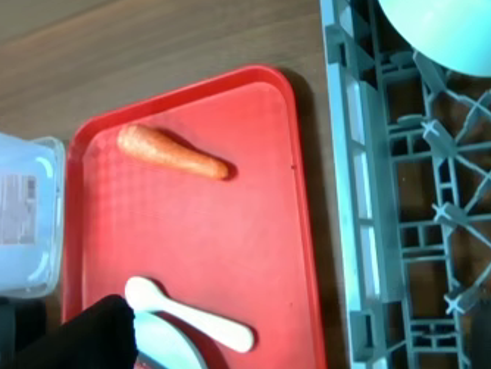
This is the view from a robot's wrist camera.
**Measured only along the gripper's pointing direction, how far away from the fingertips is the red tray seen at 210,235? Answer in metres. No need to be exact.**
about 0.31m

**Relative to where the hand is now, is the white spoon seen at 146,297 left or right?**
left

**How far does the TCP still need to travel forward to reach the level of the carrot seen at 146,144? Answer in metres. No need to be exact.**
about 0.36m

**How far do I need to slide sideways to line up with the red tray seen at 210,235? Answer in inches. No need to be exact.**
3in to the left

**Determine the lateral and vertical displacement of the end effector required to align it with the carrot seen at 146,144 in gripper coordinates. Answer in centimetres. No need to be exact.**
15cm to the left, then 13cm down

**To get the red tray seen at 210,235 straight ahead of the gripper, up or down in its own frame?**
down

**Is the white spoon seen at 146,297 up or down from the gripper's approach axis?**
down

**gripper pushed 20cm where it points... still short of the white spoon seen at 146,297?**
yes

